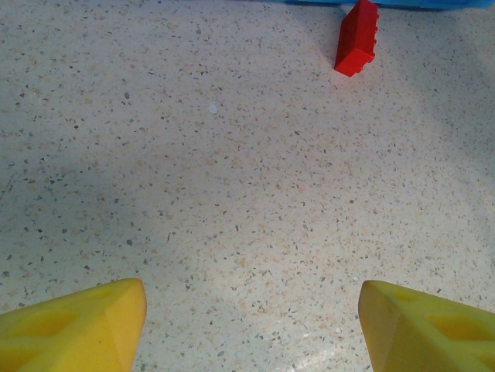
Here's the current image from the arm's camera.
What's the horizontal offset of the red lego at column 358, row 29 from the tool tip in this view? About 9.3 centimeters to the right, I think.
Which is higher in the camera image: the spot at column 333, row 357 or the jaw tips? In the camera image, the jaw tips appear higher than the spot at column 333, row 357.
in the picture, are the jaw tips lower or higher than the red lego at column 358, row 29 The jaw tips are lower in the picture.
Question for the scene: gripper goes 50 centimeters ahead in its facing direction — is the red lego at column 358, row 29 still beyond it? no
